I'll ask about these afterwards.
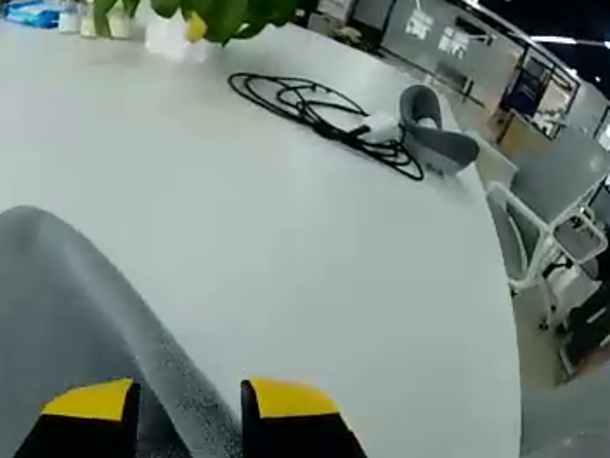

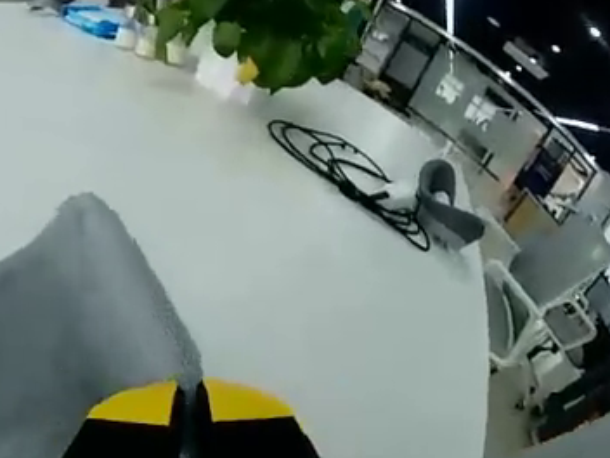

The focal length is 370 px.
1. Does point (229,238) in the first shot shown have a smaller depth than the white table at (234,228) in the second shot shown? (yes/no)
yes
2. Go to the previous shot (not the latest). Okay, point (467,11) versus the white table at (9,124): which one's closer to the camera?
the white table at (9,124)
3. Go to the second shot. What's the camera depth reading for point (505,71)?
5224 millimetres
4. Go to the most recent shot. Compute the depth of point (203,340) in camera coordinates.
226 millimetres
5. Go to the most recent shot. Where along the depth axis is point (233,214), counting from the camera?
354 millimetres
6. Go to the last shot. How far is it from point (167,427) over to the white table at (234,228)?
266 millimetres
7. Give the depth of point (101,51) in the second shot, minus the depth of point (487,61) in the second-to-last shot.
-4754 millimetres
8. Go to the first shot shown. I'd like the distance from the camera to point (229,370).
184 millimetres
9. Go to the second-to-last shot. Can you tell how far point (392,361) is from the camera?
237 millimetres
